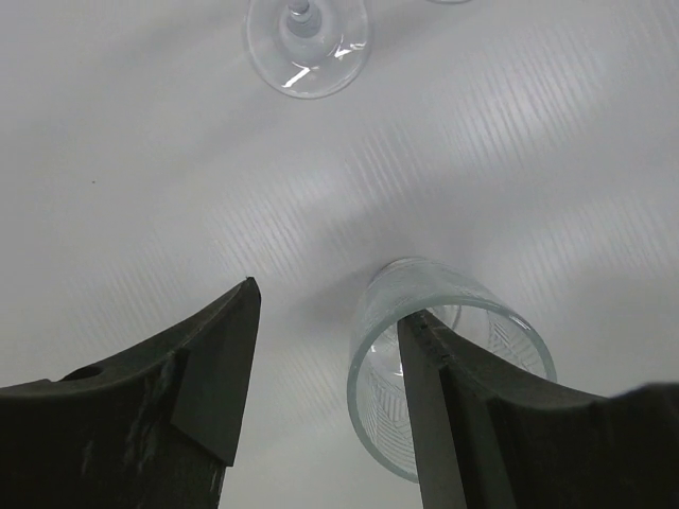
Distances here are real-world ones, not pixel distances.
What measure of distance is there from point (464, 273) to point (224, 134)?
0.521 feet

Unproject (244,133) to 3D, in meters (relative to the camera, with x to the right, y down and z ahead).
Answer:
(-0.055, -0.072, 0.235)

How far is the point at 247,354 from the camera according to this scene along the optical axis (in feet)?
0.46

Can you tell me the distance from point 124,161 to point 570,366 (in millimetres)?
290

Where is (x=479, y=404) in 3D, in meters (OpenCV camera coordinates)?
(0.022, 0.024, 0.067)

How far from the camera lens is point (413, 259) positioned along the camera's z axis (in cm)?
24.0

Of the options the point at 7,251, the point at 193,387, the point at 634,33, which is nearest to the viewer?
the point at 193,387

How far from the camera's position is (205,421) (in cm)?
10.2

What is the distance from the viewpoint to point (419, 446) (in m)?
0.12

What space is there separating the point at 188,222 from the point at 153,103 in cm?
7.0

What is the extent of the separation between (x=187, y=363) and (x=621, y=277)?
242 mm

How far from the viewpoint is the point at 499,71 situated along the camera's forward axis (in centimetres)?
22.2

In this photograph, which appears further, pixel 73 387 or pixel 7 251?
pixel 7 251

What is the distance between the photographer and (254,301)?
0.478ft

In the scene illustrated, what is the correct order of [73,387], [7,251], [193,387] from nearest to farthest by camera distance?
[73,387] < [193,387] < [7,251]

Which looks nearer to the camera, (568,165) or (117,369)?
(117,369)

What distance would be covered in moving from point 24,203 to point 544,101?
12.14 inches

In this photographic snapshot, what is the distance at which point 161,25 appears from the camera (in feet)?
0.75

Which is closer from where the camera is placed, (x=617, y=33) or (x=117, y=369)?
(x=117, y=369)

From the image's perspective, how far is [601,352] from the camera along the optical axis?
0.24m

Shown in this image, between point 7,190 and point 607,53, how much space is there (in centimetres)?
35.1

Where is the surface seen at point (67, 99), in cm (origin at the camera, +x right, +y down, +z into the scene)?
(-16.0, -9.3, 23.8)

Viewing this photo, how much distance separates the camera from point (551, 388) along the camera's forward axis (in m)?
0.07
